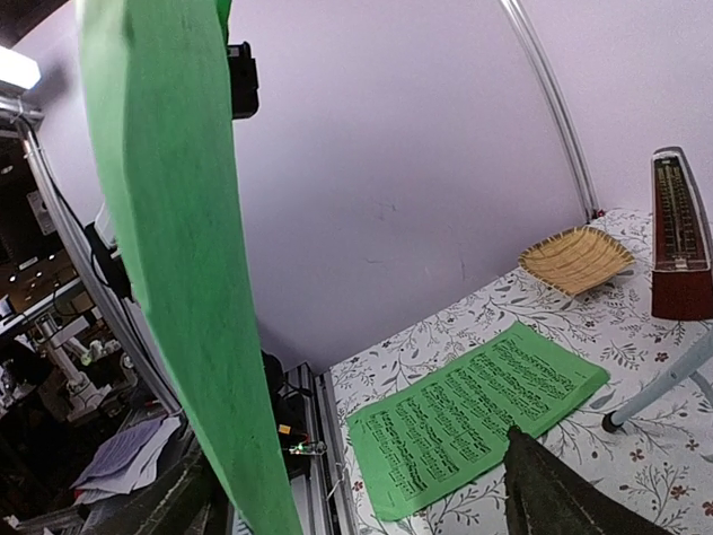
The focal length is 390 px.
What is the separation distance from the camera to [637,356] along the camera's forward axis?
0.353 meters

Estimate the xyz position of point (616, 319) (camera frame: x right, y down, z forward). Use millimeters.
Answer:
(345, 70, 428)

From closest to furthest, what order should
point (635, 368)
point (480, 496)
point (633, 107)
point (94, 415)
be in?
point (480, 496)
point (635, 368)
point (633, 107)
point (94, 415)

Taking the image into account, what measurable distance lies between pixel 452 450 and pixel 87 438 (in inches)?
49.08

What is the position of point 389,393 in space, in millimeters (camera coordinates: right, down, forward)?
(48, 184, 541)

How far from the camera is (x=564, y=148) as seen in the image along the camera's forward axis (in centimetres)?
75.5

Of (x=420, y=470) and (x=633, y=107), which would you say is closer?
(x=420, y=470)

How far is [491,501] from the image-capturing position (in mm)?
299

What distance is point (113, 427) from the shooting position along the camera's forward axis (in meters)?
1.021

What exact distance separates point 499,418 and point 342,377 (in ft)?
1.022

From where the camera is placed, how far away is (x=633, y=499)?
0.219 meters

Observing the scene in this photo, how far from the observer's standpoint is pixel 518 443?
9.1 centimetres

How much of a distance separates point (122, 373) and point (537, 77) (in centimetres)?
147.9

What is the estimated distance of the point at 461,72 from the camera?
68.5 cm

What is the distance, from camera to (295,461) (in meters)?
0.466

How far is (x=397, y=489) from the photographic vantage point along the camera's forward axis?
365 millimetres

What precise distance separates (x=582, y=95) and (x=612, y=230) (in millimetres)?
286

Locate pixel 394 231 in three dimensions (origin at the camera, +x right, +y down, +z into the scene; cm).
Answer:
(7.2, -6.8, 73.1)

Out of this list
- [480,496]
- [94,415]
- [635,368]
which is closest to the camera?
[480,496]

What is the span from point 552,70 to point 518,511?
869 mm

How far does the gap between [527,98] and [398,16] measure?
323mm

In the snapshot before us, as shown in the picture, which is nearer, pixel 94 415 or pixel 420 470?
pixel 420 470

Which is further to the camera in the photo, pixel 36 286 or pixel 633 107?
pixel 36 286
